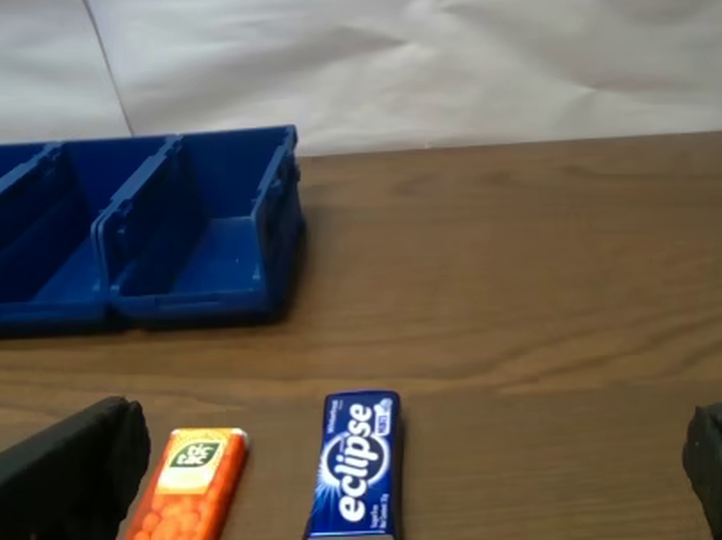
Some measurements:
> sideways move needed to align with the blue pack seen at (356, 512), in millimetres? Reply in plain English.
The lateral offset of the blue pack seen at (356, 512) from the gripper fingertips is 29 millimetres left.
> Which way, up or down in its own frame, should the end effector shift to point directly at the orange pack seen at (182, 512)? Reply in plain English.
In gripper coordinates, pointing straight at the orange pack seen at (182, 512) requires the gripper to move down.
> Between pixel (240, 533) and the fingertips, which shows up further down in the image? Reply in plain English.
Pixel (240, 533) is further down in the image.
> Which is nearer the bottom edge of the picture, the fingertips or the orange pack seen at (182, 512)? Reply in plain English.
The orange pack seen at (182, 512) is nearer the bottom of the picture than the fingertips.
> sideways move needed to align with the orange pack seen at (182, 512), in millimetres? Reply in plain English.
The lateral offset of the orange pack seen at (182, 512) from the gripper fingertips is 106 millimetres left.
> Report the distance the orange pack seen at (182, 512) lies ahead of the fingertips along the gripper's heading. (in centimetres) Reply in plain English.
Only counting the approach direction, the orange pack seen at (182, 512) is forward of the fingertip plane by 8.7 centimetres.
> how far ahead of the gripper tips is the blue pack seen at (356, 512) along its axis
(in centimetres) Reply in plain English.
Ignoring sideways offset, the blue pack seen at (356, 512) is ahead of the fingertips along the approach axis by 8.1 centimetres.
